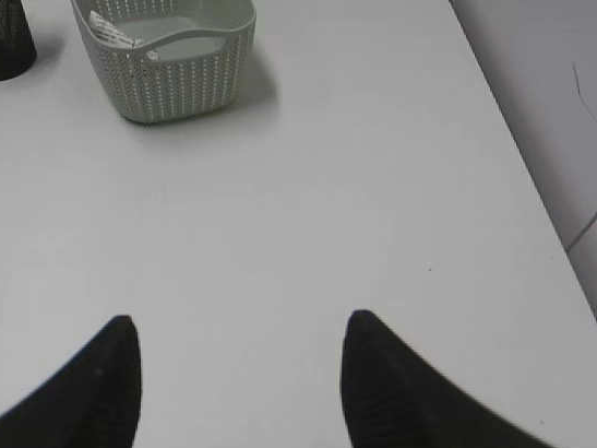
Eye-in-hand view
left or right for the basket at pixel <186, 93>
left

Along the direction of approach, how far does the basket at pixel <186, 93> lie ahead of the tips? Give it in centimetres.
38.4

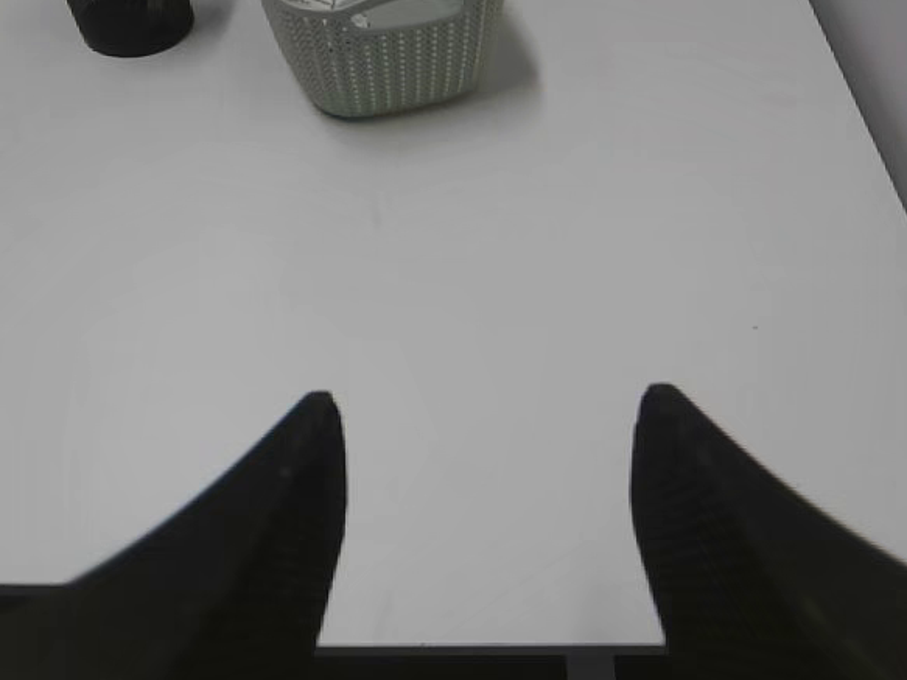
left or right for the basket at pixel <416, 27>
left

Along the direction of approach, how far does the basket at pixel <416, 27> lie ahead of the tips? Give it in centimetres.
36.5

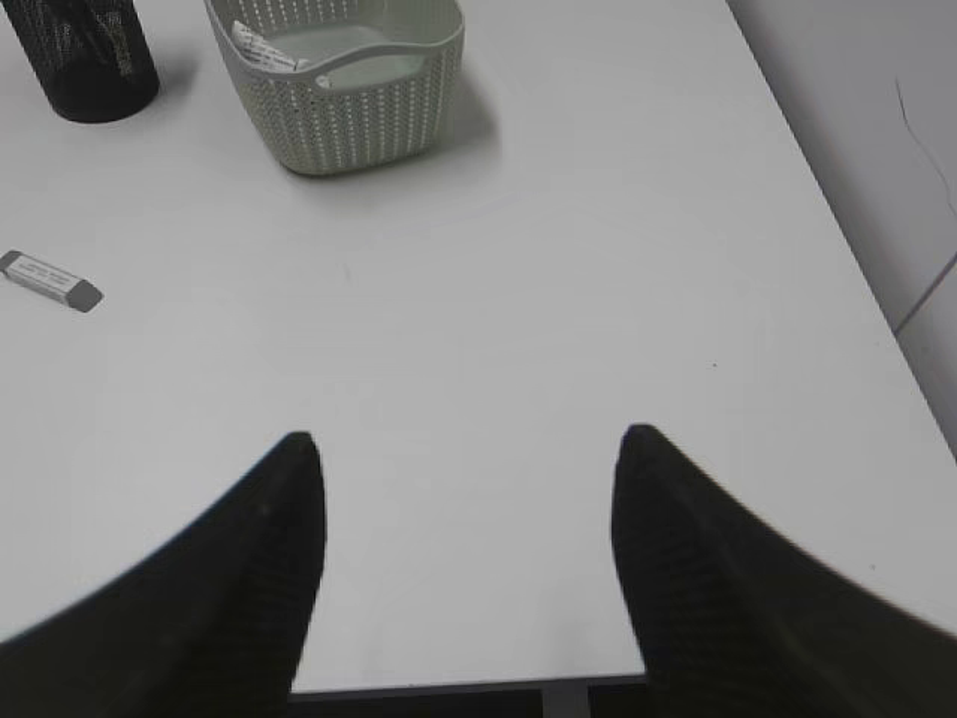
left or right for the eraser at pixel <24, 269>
left

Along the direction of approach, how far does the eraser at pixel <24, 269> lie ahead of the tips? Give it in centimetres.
30.9

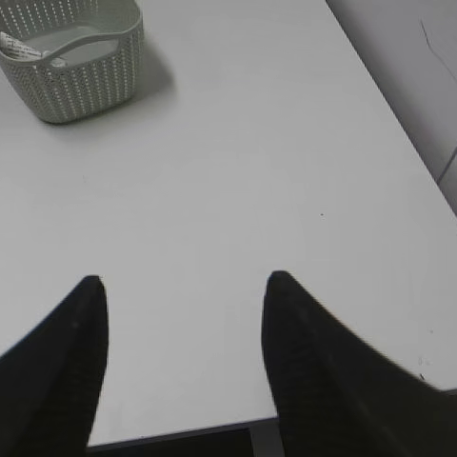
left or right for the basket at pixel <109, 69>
left

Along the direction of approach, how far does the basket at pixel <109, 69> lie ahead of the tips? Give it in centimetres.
38.1

